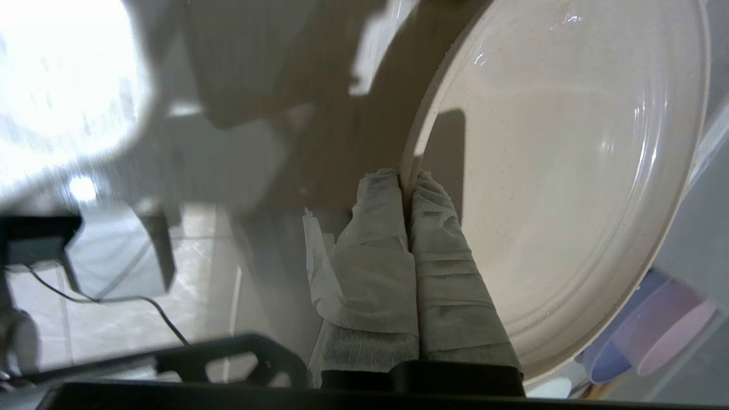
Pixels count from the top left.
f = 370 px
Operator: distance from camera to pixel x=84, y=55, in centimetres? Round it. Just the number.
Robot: 11
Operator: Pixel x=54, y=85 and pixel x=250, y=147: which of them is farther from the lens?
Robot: pixel x=250, y=147
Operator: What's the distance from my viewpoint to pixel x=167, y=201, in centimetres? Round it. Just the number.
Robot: 14
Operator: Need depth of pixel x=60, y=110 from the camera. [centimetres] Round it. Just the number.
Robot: 12
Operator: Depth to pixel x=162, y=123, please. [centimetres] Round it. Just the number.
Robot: 13
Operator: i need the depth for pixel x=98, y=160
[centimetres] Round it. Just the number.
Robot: 13
